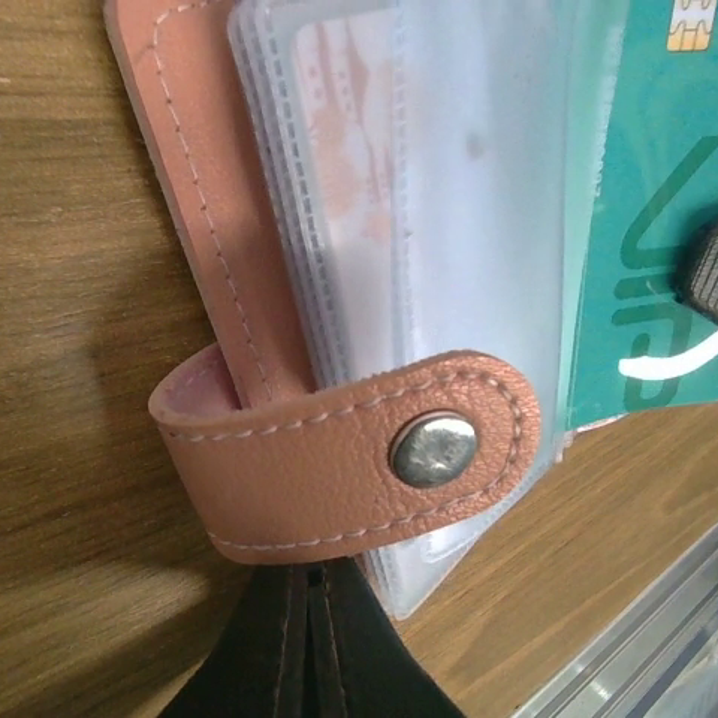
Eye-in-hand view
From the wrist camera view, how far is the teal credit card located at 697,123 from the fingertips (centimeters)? 10
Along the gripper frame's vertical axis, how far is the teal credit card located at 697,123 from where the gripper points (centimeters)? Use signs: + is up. 7
